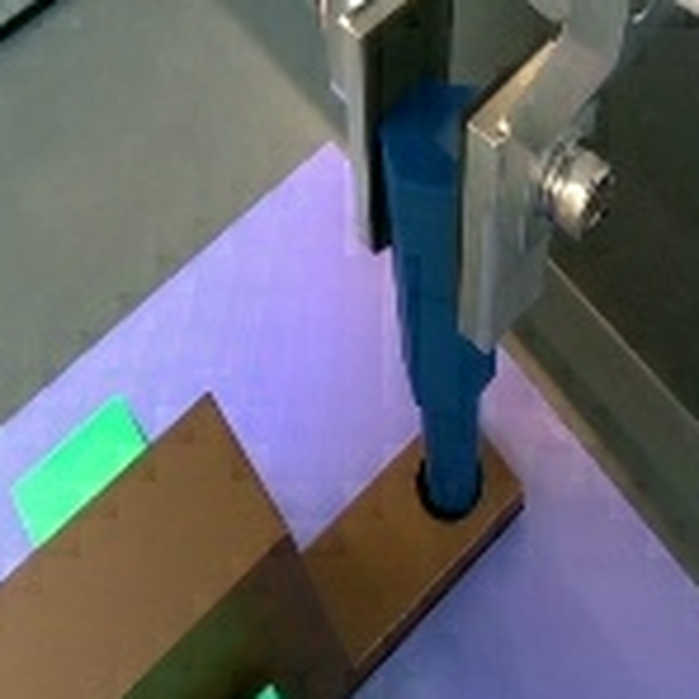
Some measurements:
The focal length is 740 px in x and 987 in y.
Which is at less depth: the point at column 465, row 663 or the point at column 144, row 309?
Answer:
the point at column 465, row 663
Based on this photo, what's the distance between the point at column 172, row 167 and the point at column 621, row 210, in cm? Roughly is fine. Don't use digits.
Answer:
twenty-one centimetres
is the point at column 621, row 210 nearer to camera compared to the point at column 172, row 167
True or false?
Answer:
true
